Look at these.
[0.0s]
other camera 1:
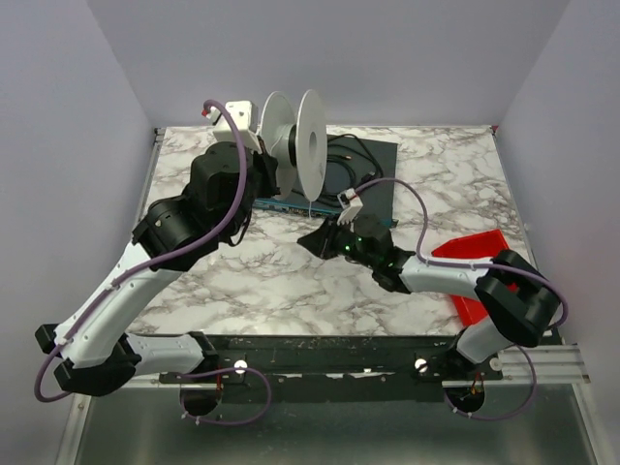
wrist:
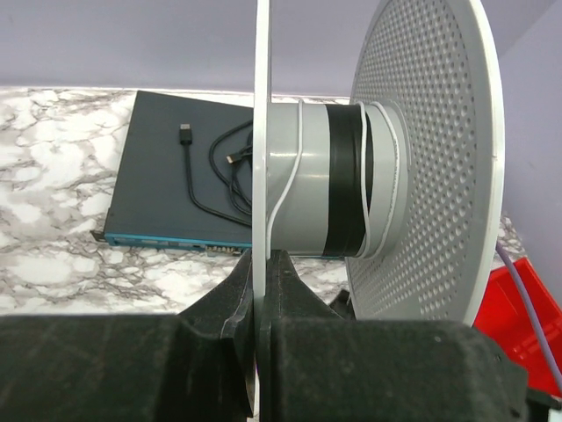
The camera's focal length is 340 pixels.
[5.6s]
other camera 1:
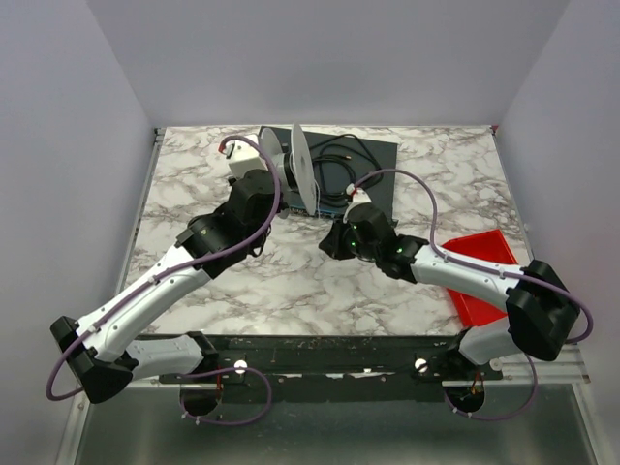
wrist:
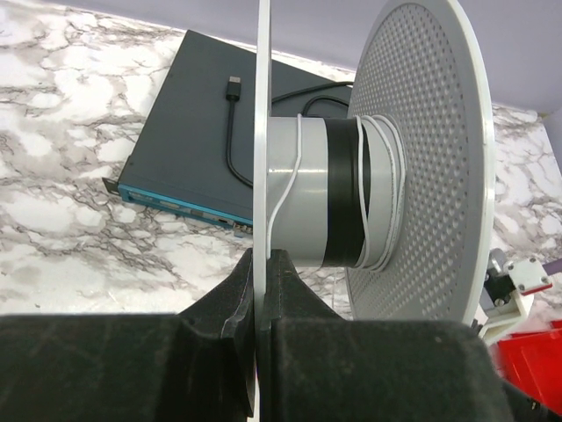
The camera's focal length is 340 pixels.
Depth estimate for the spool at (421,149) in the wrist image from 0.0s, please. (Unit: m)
Estimated at 0.132 meters.
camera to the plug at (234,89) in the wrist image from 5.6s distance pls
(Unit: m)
Roughly 0.502 meters from the viewpoint.
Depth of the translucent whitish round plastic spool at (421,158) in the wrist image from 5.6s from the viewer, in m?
About 0.133 meters from the camera.
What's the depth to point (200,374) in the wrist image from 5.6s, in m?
The depth is 0.042 meters.
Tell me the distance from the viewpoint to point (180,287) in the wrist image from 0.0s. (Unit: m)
It's roughly 0.538 meters from the lens.
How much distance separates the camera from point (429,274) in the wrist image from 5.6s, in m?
Roughly 0.127 meters.
